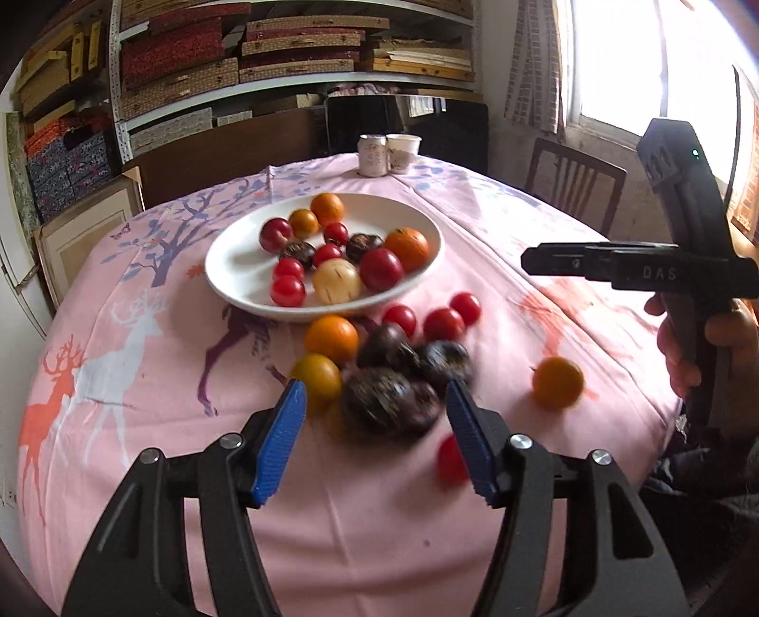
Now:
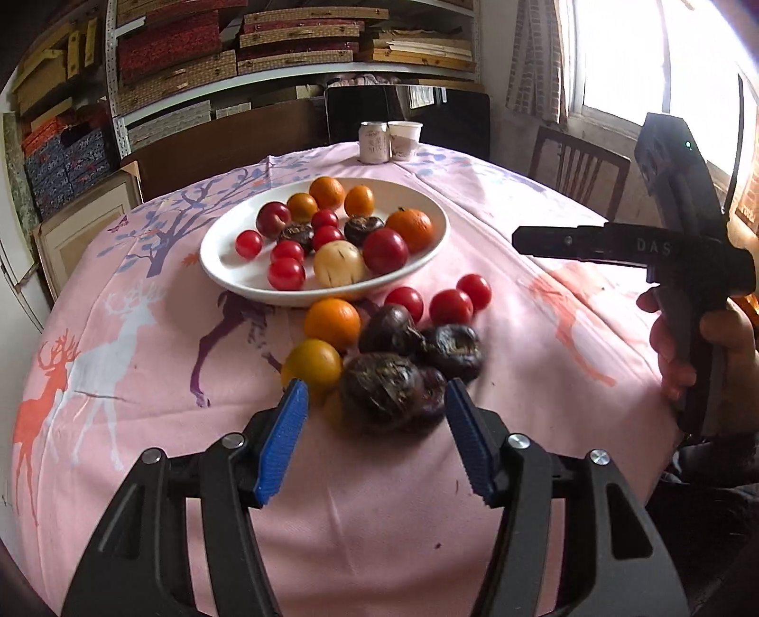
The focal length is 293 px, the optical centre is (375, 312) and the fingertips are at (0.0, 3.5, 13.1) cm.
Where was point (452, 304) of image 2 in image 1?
[444, 322]
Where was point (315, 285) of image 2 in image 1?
[315, 302]
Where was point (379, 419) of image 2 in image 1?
[374, 429]
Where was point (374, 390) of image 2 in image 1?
[370, 403]
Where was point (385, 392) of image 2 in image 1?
[380, 405]
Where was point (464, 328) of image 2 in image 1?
[454, 345]
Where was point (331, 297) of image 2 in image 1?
[330, 314]
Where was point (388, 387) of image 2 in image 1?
[382, 400]
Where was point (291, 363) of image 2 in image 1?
[294, 374]
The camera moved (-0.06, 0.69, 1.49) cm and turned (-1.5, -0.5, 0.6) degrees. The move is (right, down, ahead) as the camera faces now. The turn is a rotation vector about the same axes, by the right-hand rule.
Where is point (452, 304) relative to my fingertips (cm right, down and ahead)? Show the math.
Match in image 1: (444, 322)
Lens distortion: small
With the camera's turn undone = (444, 322) rotated by (1.5, 0.5, -0.6) degrees = (447, 314)
Shift in y = 314 − 304 = 10 px
Pixels from centre = 314 − 312 = 2 px
Depth = (focal length × move down − pixels from centre × move ahead) ÷ shift = (293 × 0.69 − 2 × 1.49) ÷ 10 = (202.17 − 2.98) ÷ 10 = 199.19 ÷ 10 = 19.9 cm
Right of the camera ≈ 5.4 cm
Down from the camera ≈ -0.6 cm
Offset = (right, down, depth) − fingertips = (5.4, -0.6, 19.9) − (0.0, 3.5, 13.1) = (5.4, -4.1, 6.8) cm
If I closed now, would that point be between the fingertips? no
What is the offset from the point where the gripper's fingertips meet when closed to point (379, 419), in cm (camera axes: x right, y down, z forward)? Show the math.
Match in image 1: (374, 429)
Lens distortion: small
With the camera's turn undone = (374, 429) rotated by (1.5, 0.5, -0.6) degrees = (378, 420)
Shift in x = 378 − 379 = -1 px, too small to triangulate
Depth ≈ 12.5 cm
Right of the camera ≈ 0.2 cm
Down from the camera ≈ 4.8 cm
Offset = (right, down, depth) − fingertips = (0.2, 4.8, 12.5) − (0.0, 3.5, 13.1) = (0.2, 1.3, -0.6) cm
If I closed now, would that point be between the fingertips? maybe
